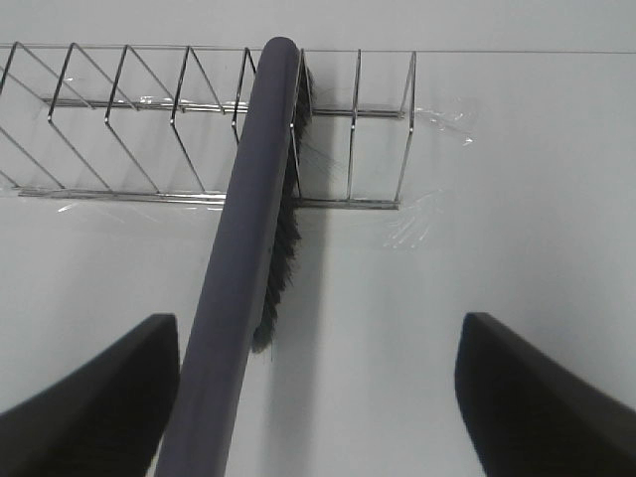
Relative to my fingers, the brush at 243,258 is on my left.
The axial distance from the jaws to the brush at 243,258 is 13 cm.
